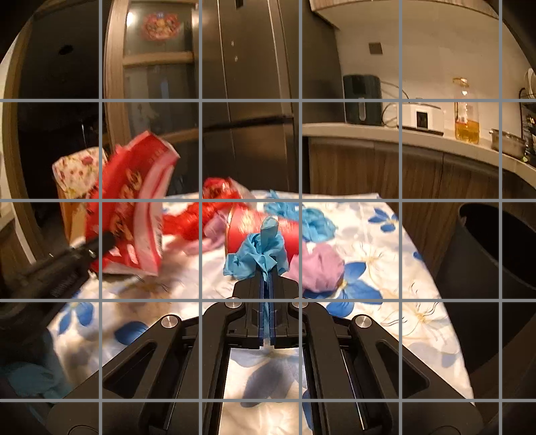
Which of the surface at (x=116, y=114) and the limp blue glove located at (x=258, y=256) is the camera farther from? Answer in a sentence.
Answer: The surface at (x=116, y=114) is further.
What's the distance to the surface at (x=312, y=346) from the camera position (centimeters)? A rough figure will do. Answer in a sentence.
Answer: Its depth is about 6 centimetres.
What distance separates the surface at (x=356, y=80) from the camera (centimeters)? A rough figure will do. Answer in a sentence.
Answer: It's 86 centimetres away.
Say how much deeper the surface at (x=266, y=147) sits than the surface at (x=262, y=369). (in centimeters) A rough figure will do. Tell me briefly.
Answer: 78 centimetres behind.
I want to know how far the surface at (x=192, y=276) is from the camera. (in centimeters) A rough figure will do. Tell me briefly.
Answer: 25 centimetres from the camera.
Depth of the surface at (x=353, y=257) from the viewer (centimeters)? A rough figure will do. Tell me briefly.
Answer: 26 centimetres.
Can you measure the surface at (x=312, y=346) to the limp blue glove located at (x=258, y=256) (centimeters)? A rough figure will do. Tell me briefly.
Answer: Roughly 7 centimetres.
